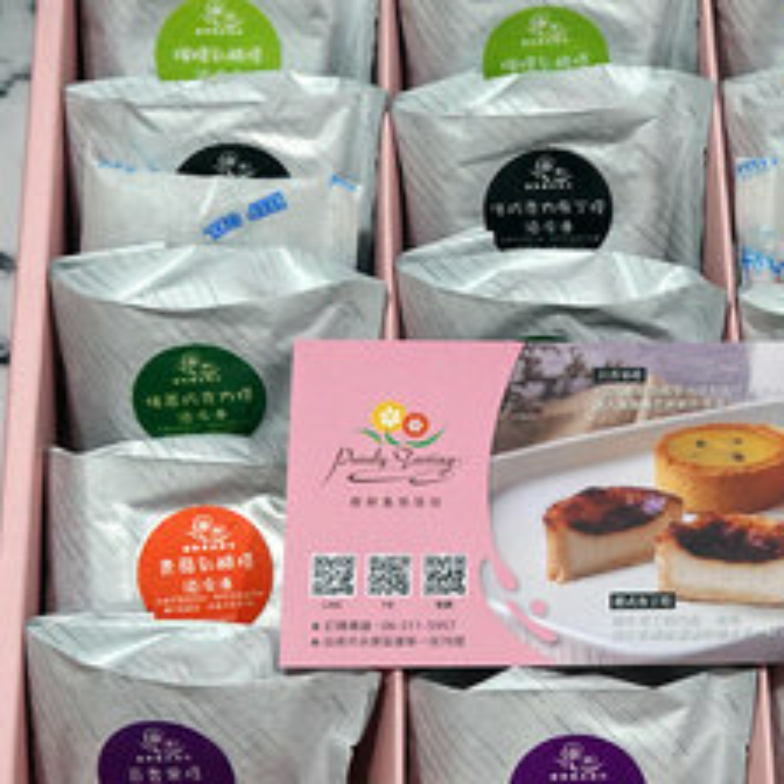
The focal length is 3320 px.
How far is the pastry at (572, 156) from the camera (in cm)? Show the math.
Endpoints: (396, 148), (707, 170)
True span ≈ 9.6 cm
Apparent span = √((707 - 396)² + (170 - 148)²) = 312 px
Depth = focal length × true span / apparent span = 3320 × 9.6 / 312 = 102.2 cm
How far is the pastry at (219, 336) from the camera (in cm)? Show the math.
Endpoints: (54, 336), (384, 325)
True span ≈ 10.0 cm
Apparent span = √((384 - 54)² + (336 - 325)²) = 330 px
Depth = focal length × true span / apparent span = 3320 × 10.0 / 330 = 100.6 cm
